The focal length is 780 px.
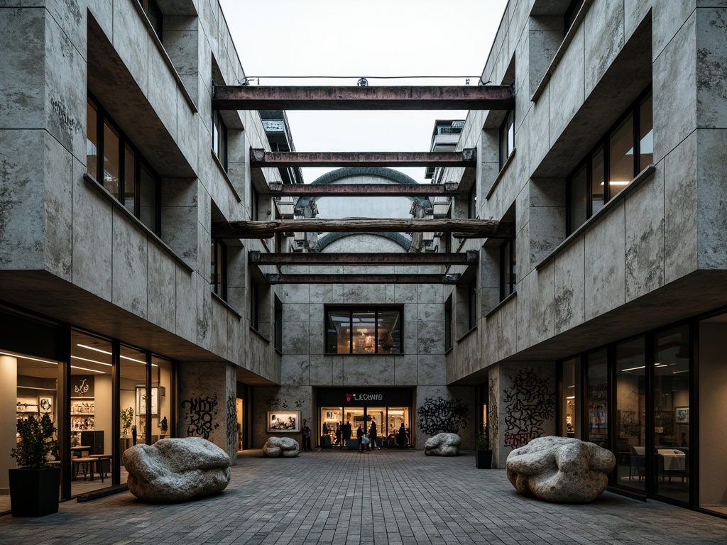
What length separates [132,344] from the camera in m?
17.2

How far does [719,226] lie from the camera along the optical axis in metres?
8.65

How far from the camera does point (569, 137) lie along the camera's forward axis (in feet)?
48.6

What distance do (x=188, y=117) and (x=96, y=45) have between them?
220 inches

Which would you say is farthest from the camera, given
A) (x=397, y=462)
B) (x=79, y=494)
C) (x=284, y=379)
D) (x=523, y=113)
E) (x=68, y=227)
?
(x=284, y=379)

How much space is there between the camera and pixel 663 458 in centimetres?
1335

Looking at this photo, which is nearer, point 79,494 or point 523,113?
point 79,494

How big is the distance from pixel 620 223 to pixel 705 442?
376cm

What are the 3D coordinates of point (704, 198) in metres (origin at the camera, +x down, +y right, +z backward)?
(-0.83, 3.83, -8.69)

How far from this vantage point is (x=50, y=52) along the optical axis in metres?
9.36

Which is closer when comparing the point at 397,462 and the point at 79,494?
the point at 79,494

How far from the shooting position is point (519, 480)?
45.3ft

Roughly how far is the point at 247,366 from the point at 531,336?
431 inches

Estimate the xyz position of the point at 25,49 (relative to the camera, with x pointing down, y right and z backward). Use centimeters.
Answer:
(-264, -400, -920)

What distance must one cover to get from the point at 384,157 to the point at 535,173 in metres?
8.64

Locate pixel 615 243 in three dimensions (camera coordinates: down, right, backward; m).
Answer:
(-0.45, 3.86, -11.83)

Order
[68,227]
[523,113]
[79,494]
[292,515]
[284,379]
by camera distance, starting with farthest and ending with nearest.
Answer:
[284,379] > [523,113] > [79,494] > [292,515] > [68,227]

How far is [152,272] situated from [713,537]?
32.7 feet

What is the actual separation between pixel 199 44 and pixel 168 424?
9535 millimetres

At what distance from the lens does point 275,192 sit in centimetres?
2892

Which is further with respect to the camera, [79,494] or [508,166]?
[508,166]

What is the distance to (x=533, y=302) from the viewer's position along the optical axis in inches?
676

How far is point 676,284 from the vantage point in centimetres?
951
